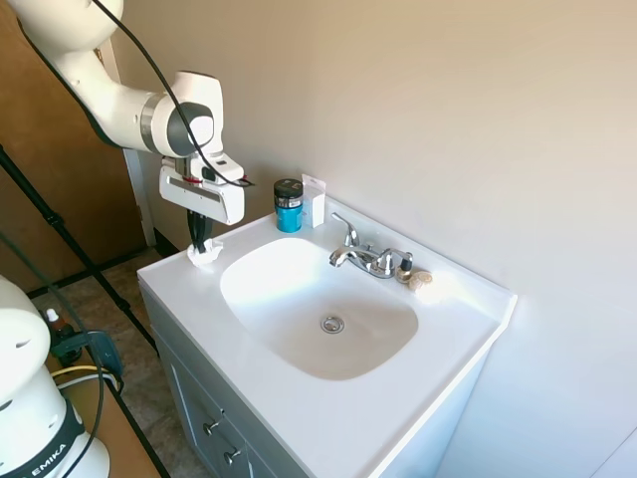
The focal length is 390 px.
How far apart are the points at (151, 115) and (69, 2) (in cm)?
20.8
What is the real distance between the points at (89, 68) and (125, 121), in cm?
8.2
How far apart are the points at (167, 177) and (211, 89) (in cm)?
21.4
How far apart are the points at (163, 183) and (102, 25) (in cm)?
40.3
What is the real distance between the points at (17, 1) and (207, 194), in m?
0.396
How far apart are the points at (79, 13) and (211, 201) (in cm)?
37.6
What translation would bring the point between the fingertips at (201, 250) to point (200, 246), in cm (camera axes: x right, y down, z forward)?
0.4, -0.9, -2.0
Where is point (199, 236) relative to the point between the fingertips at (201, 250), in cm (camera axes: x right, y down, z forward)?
0.5, -2.9, -2.9
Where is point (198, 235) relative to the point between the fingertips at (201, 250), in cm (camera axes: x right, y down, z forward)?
0.3, -3.1, -2.9
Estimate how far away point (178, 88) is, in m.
0.613
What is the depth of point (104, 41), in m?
0.435
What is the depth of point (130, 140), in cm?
60.5
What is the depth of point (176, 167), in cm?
71.2
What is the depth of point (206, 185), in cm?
70.5
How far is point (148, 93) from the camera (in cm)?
60.3
